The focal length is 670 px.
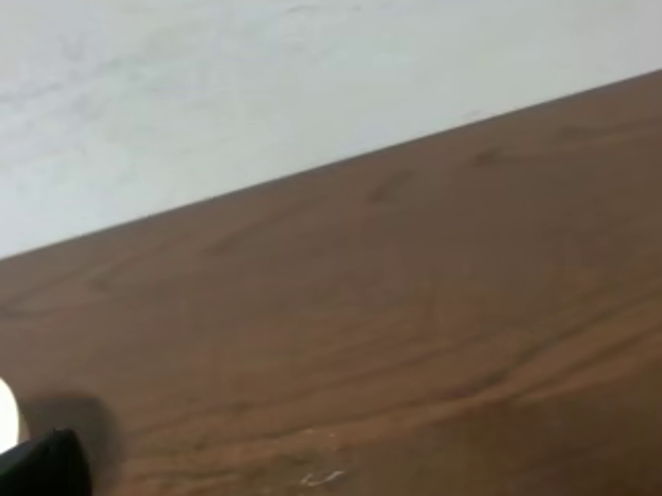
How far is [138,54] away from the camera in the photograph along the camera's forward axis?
57.5cm

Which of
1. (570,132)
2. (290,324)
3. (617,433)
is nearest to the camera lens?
(617,433)

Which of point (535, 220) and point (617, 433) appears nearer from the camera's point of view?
point (617, 433)

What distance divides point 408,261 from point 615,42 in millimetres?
305

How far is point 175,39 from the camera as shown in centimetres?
56.9

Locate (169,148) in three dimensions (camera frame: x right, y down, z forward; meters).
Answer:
(-0.144, -0.090, 0.617)

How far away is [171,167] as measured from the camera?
0.627 meters

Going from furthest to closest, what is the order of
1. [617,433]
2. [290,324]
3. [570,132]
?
[570,132], [290,324], [617,433]

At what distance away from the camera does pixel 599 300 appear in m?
0.356

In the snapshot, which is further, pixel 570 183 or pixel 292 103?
pixel 292 103

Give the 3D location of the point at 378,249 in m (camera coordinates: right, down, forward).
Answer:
(0.035, 0.001, 0.474)

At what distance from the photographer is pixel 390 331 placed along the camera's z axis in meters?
0.394

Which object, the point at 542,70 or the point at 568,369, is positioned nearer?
the point at 568,369

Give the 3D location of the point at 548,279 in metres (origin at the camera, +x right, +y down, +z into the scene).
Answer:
(0.129, 0.019, 0.384)

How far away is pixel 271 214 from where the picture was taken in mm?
575

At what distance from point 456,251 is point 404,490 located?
18.6 centimetres

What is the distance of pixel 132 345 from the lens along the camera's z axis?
471 millimetres

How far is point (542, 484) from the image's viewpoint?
0.274 meters

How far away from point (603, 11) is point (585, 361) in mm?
370

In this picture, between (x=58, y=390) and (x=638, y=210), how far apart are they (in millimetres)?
396

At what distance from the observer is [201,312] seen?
0.478 m

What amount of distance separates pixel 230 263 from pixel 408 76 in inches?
8.96

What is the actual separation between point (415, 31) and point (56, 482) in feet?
1.736
